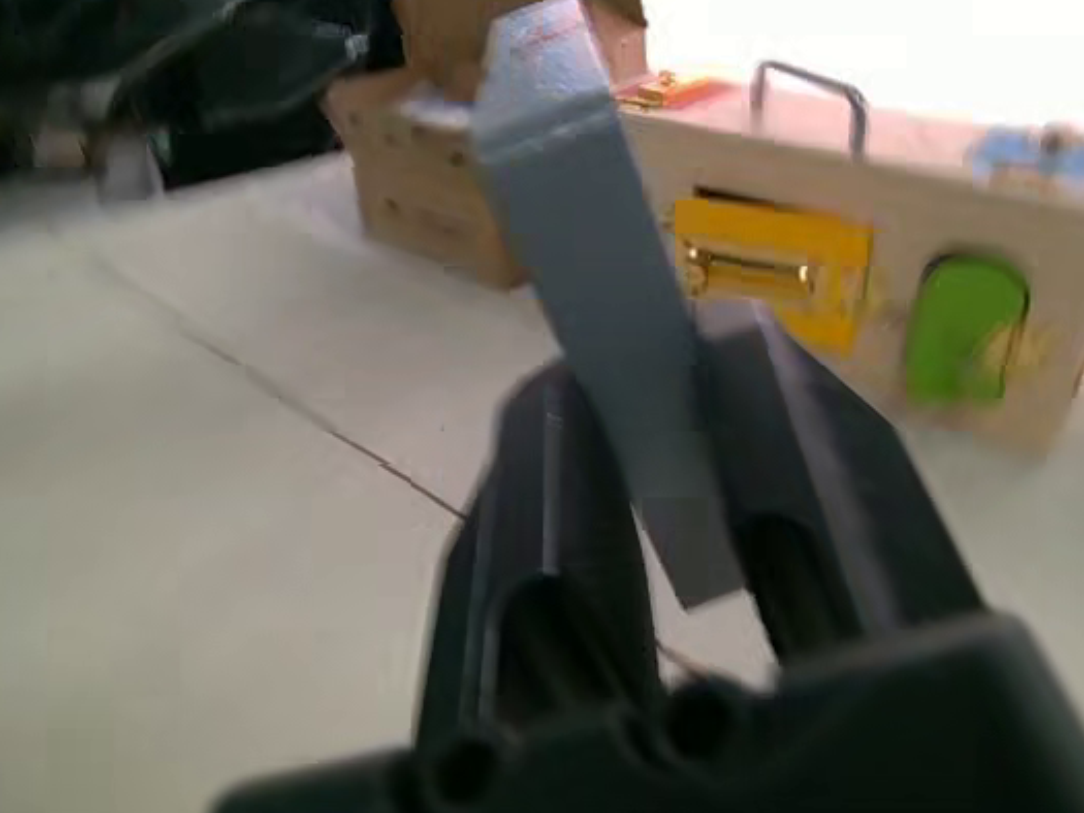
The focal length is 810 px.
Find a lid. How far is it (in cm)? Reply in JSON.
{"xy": [579, 242], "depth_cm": 8.1}
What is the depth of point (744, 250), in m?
0.459
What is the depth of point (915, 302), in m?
0.419
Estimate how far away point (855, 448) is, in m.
0.069
